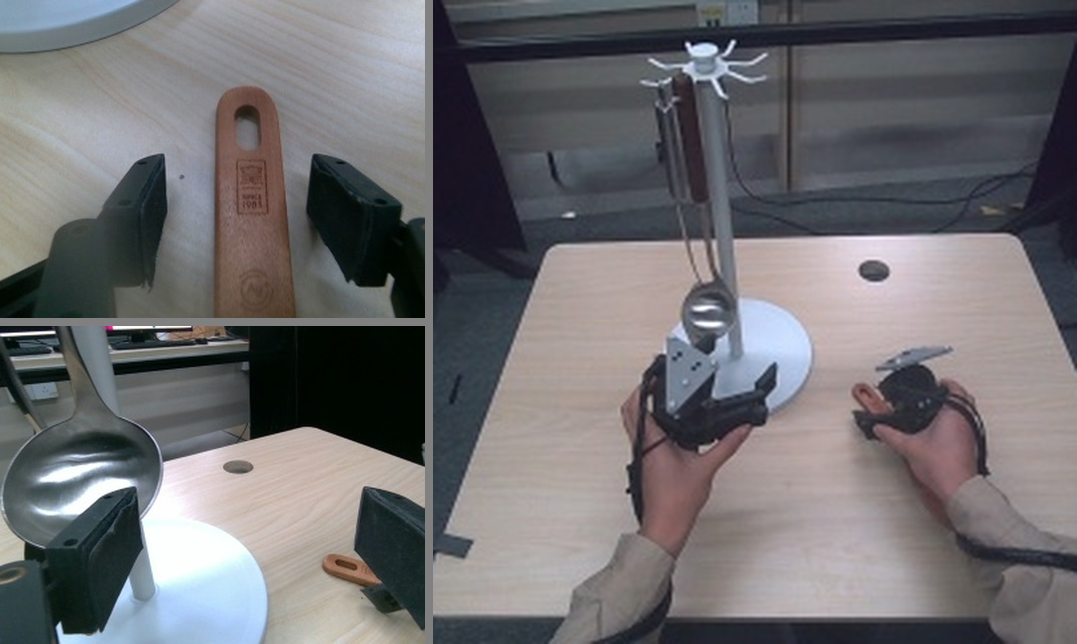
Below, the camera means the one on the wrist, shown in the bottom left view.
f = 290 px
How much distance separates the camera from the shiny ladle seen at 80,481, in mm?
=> The shiny ladle seen at 80,481 sits about 141 millimetres away.
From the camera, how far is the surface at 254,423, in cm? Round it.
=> The camera is 143 centimetres from the surface at 254,423.
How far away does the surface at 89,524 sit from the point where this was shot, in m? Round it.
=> The surface at 89,524 sits about 0.07 metres away.
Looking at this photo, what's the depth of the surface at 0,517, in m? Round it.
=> Depth: 0.37 metres.
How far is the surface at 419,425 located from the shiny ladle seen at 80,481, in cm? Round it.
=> 127 centimetres
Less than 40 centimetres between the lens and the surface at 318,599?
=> yes
